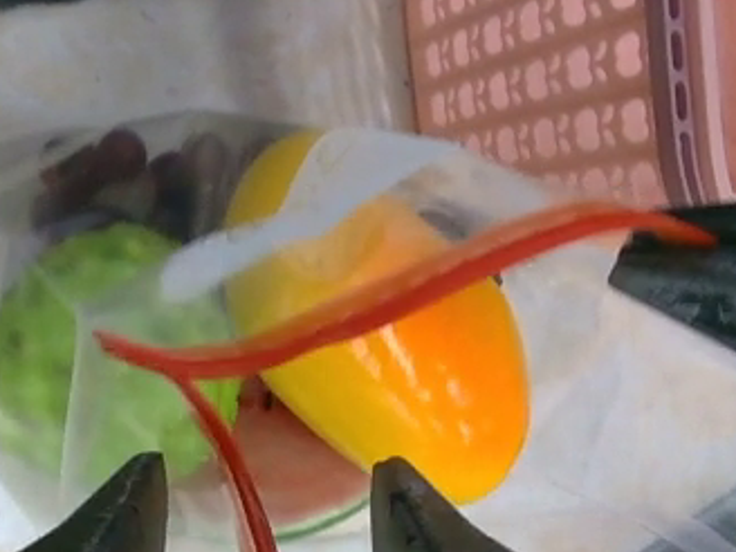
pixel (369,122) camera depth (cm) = 43.0
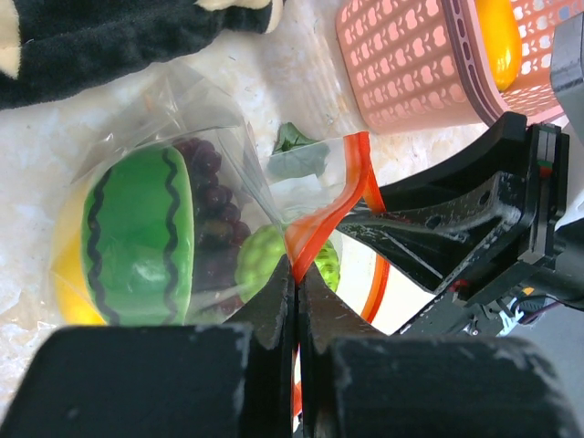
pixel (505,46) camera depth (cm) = 41.7
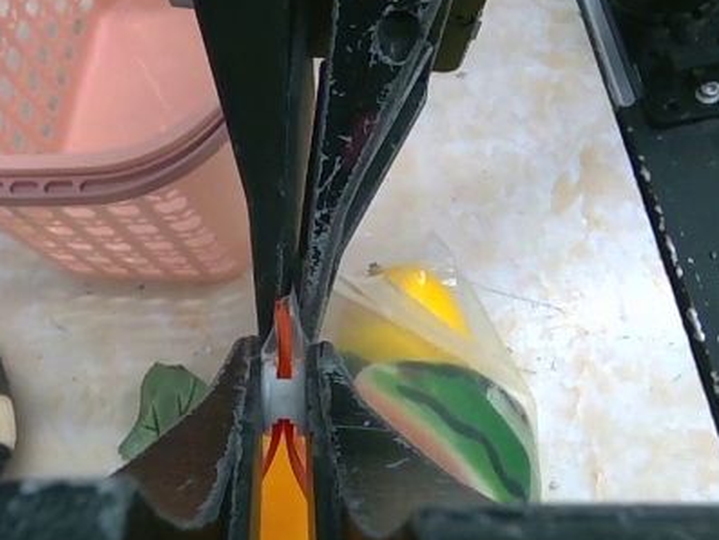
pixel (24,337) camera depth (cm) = 42.4
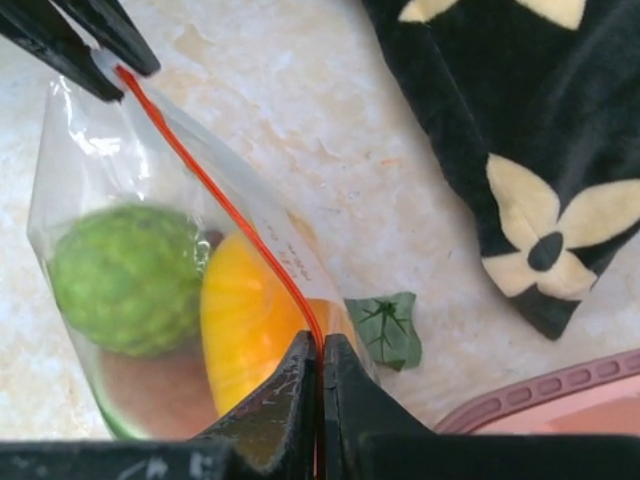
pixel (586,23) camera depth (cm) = 31.0
